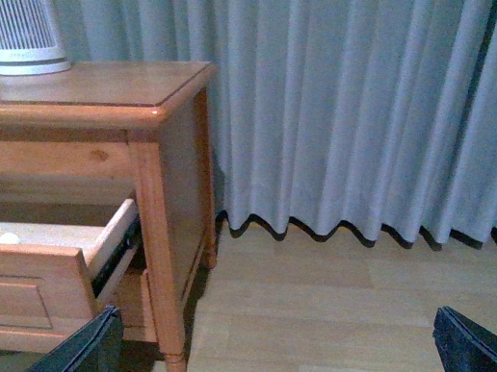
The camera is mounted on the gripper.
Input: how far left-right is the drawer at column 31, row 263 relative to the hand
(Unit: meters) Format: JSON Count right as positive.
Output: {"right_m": -0.217}
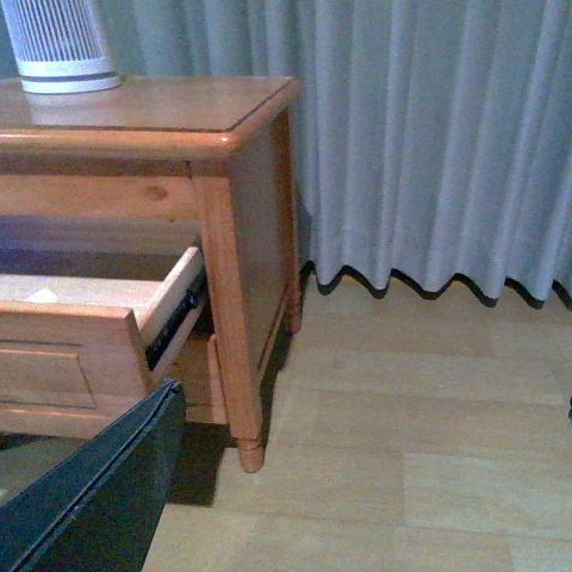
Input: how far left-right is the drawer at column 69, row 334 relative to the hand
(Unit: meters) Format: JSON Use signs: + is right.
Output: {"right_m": -0.222}
